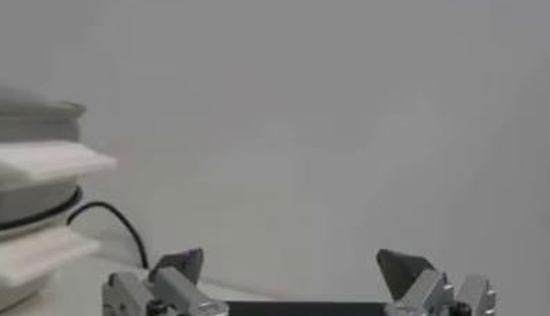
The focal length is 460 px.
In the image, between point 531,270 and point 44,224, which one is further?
point 531,270

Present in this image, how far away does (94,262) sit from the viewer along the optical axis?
0.620m

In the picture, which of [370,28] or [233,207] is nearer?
[370,28]

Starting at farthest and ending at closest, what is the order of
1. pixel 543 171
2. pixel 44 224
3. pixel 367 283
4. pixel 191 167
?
1. pixel 191 167
2. pixel 367 283
3. pixel 543 171
4. pixel 44 224

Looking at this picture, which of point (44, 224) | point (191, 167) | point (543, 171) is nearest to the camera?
point (44, 224)

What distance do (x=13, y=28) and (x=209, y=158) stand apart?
1.154ft

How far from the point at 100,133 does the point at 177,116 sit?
4.75 inches

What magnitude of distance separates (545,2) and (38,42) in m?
0.641

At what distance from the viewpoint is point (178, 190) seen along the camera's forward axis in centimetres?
61.0

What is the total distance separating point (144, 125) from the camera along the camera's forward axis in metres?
0.614

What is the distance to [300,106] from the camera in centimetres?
55.7

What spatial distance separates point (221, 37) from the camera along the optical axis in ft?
1.884

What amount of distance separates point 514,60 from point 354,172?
0.690 ft

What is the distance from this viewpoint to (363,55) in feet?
1.743

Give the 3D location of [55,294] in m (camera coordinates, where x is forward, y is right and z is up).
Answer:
(0.344, -0.166, -0.103)

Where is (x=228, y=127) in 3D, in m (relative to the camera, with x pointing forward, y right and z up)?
(0.584, -0.059, 0.039)

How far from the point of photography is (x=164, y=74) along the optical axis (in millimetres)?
600

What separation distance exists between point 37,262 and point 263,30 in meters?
0.389

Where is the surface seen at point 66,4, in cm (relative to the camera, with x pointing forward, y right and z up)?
(62.5, -28.9, 21.2)

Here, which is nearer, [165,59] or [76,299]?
[76,299]

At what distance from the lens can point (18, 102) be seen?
0.885ft

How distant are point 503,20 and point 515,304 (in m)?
0.311

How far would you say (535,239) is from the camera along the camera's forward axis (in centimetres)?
49.8
